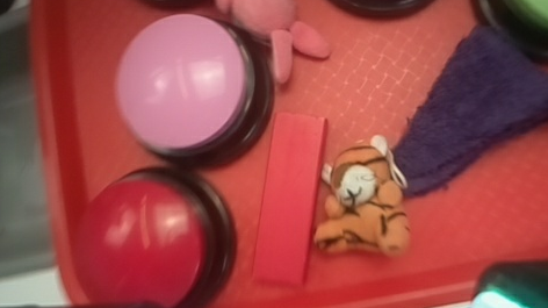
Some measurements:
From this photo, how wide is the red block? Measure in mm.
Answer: 29
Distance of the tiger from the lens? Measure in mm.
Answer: 191
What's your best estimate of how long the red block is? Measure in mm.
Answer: 91
